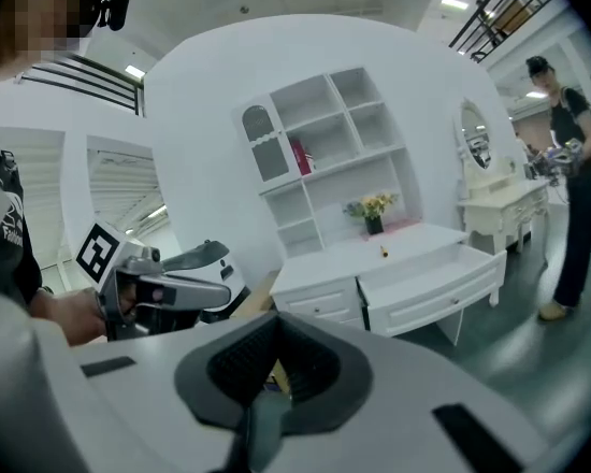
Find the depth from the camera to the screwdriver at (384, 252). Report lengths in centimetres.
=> It's about 73.0 cm away.
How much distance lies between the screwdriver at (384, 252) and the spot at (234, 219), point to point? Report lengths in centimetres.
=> My estimate is 114.6 cm.
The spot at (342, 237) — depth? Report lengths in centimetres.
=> Approximately 124.5 cm.
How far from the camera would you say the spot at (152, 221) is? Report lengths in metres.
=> Close to 3.425 m.
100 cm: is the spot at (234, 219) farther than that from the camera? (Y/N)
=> Y
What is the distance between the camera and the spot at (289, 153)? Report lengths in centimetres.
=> 93.8 cm.
